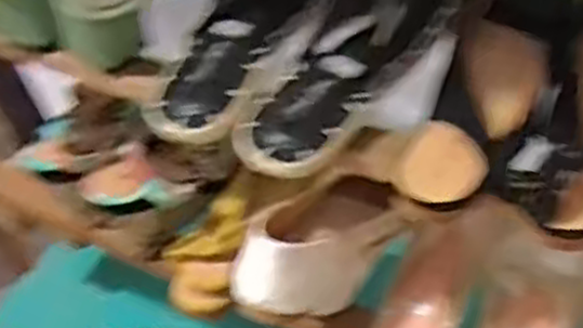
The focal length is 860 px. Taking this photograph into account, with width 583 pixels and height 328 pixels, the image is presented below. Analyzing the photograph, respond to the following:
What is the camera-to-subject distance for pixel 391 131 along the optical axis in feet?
1.907

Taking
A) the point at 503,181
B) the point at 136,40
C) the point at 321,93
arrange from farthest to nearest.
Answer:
the point at 136,40
the point at 321,93
the point at 503,181

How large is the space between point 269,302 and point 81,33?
23.3 cm

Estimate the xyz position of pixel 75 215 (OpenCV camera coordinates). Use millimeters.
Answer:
(-196, 49, 817)

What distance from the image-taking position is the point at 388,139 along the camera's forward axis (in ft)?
1.905

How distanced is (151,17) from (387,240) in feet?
0.860

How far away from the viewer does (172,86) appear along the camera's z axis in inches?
23.83

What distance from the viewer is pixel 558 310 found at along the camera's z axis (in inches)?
26.94

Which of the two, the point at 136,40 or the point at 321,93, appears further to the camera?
the point at 136,40

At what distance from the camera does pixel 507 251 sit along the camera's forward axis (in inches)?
27.53

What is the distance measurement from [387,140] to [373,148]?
0.038ft

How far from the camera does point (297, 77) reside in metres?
0.592

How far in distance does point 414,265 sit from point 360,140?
193mm

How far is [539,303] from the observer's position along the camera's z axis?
690 millimetres

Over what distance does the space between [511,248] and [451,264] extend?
5.2cm

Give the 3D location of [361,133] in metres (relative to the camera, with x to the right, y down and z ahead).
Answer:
(0.047, -0.020, 0.575)

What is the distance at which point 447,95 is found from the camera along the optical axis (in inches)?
21.96

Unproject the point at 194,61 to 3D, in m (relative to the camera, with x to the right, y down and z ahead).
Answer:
(-0.065, -0.070, 0.614)

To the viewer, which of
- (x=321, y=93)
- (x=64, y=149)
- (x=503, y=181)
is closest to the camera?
(x=503, y=181)

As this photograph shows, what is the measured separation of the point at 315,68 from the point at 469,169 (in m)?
0.136

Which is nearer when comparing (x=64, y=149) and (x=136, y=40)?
(x=136, y=40)

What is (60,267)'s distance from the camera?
3.639 ft

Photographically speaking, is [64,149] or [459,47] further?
[64,149]
